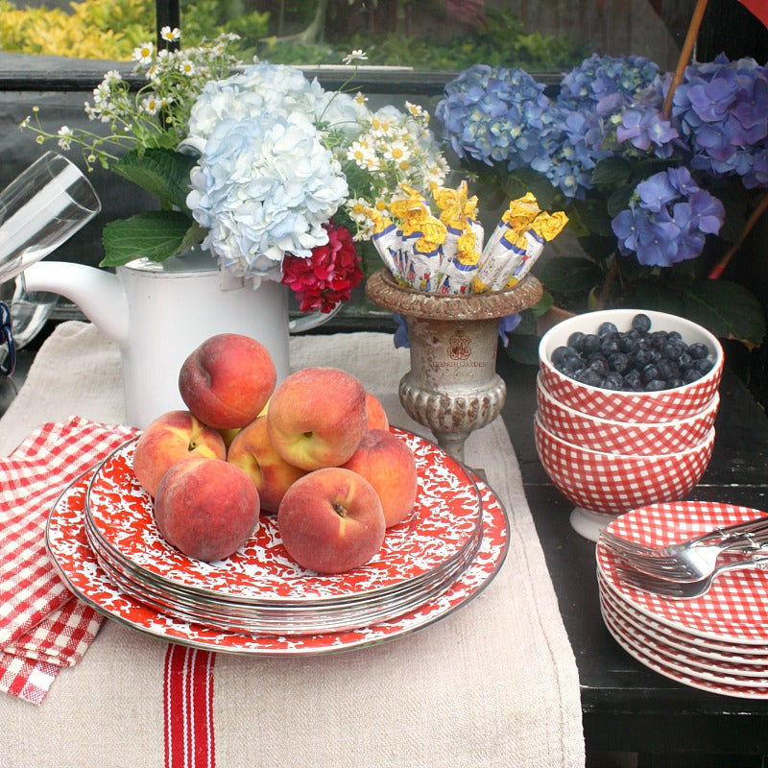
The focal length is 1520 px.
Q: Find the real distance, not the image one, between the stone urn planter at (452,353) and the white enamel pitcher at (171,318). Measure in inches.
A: 10.0in
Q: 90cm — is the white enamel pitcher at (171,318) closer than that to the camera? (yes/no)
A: No
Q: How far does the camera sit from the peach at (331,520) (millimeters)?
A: 1057mm
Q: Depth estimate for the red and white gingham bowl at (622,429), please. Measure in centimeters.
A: 118.3cm
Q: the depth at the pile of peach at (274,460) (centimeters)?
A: 112.8cm
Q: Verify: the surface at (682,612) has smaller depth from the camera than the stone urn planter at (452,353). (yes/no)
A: Yes
